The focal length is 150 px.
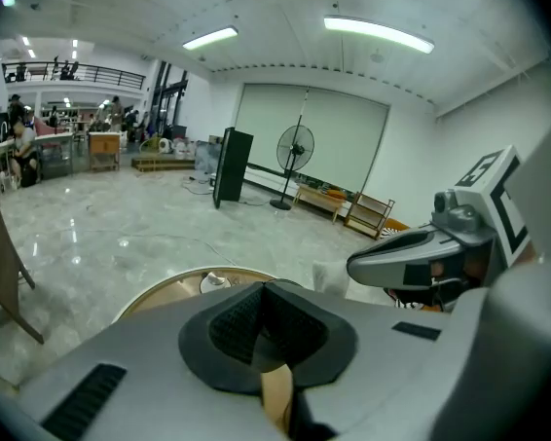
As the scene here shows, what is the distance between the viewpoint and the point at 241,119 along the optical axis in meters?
3.133

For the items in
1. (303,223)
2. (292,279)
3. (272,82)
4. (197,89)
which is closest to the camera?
(292,279)

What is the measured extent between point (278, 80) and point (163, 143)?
3202mm

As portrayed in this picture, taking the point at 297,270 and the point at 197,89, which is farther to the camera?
the point at 197,89

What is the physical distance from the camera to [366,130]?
2.400 meters

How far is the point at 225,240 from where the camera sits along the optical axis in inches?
51.47

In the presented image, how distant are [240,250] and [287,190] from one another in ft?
7.330

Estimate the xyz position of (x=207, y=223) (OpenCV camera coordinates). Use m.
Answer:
(-0.715, 0.037, 1.461)

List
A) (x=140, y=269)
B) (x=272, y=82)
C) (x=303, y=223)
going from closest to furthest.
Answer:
1. (x=140, y=269)
2. (x=303, y=223)
3. (x=272, y=82)

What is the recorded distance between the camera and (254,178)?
3.385 meters

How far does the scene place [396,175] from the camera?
2.399 meters

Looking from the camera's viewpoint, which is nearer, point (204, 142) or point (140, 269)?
point (140, 269)

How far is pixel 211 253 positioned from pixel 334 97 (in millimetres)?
3500

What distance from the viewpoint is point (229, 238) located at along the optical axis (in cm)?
136.6

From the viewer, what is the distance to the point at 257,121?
119.89 inches

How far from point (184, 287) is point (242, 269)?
206mm

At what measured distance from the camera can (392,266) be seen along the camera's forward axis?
11.0 cm

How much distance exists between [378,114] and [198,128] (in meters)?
4.509

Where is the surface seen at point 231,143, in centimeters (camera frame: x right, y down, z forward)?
(-56.3, -99.6, 169.5)

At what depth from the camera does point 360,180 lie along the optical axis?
9.129 ft

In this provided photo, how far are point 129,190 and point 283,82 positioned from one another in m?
3.559

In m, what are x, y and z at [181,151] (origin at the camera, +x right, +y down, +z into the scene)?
(-2.414, -1.782, 3.114)

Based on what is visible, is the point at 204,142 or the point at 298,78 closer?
the point at 298,78
